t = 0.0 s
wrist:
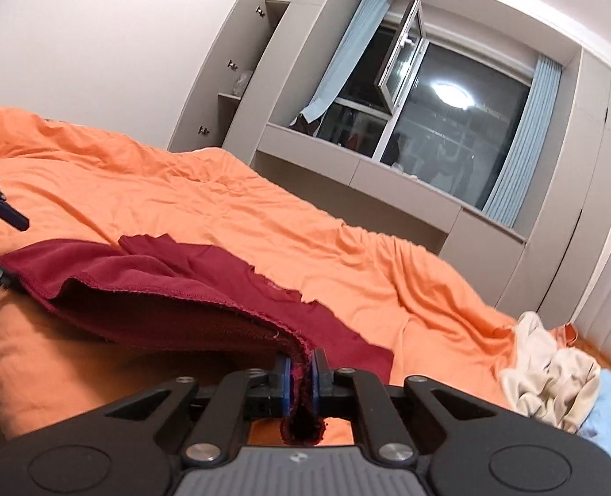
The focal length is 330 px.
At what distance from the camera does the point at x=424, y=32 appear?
Roughly 2.21 m.
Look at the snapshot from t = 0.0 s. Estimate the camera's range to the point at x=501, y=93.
The camera is 2.32 m from the point at x=501, y=93.
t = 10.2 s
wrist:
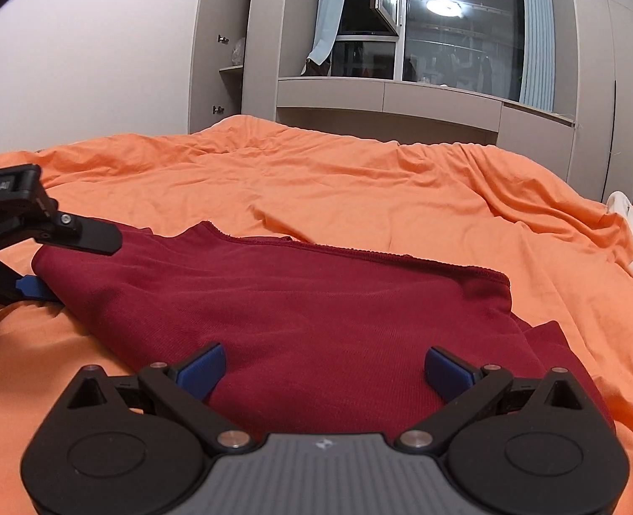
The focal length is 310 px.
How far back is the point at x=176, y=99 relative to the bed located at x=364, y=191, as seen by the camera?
About 1.05 m further away.
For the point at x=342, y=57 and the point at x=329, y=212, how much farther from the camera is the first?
The point at x=342, y=57 is 1.68 m farther back.
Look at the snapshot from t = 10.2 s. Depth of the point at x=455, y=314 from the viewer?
Maybe 0.24 m.
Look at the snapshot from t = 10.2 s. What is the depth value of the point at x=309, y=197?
It's about 0.63 m away.
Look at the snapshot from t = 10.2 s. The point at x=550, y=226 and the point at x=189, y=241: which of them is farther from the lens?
The point at x=550, y=226, it's more distant.
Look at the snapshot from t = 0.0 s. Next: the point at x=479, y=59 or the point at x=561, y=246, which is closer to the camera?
Closer: the point at x=561, y=246
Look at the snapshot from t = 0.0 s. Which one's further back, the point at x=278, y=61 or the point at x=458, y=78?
The point at x=458, y=78 lies farther out.
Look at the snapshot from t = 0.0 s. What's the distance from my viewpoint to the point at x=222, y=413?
That's 0.07 m.
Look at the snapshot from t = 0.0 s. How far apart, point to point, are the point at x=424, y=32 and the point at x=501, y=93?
~0.86 m
